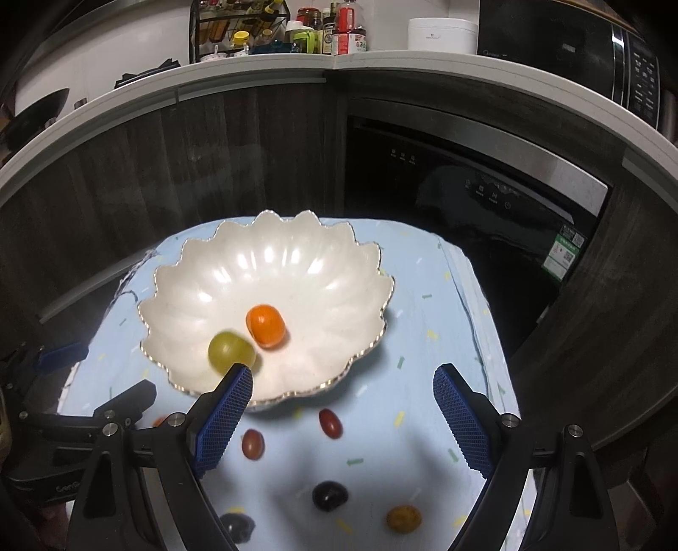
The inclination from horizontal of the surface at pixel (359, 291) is 51 degrees.
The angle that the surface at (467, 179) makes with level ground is 90 degrees.
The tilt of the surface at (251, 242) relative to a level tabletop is 46 degrees.
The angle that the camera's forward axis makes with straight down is 49 degrees.
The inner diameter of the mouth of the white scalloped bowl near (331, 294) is 26.9 centimeters.
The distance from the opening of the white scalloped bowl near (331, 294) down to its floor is 6.1 centimeters.
